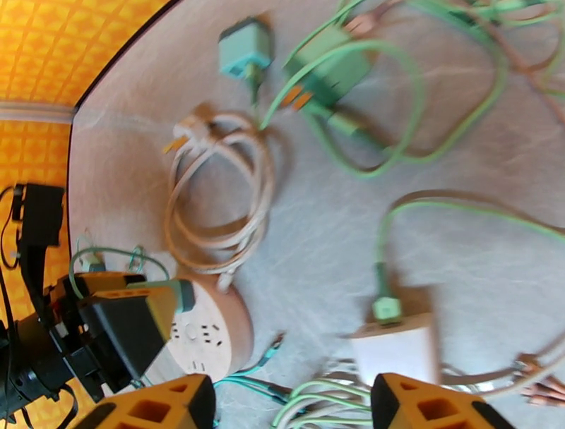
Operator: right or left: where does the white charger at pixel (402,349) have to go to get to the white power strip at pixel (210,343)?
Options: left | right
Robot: left
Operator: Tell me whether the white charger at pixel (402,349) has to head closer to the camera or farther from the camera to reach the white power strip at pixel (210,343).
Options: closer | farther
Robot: farther
